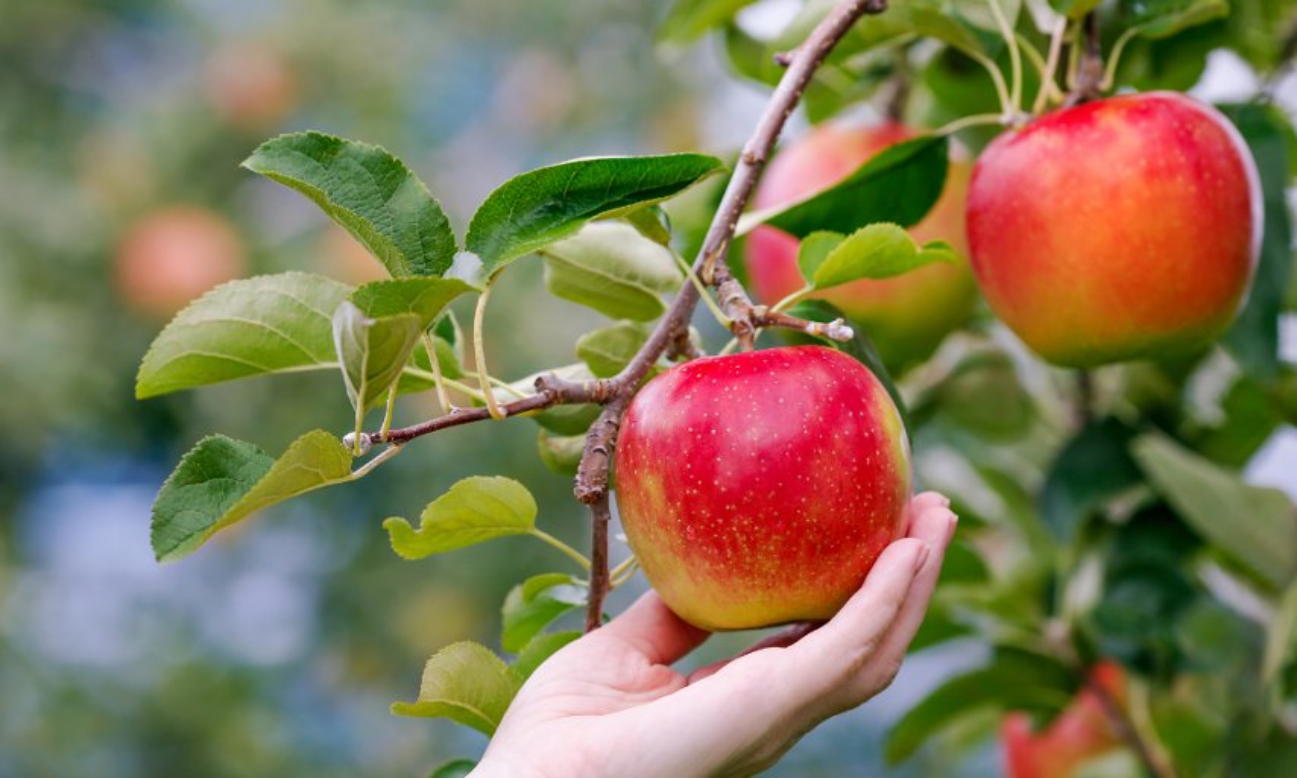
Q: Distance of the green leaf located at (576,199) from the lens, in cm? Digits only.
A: 50.5
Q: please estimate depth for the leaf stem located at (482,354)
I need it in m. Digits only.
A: 0.504
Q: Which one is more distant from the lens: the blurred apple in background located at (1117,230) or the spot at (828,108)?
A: spot at (828,108)
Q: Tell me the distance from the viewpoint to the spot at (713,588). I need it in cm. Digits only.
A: 52.9
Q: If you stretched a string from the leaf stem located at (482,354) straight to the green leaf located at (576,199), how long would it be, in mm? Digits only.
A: 46
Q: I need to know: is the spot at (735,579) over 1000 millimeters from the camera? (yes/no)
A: No.
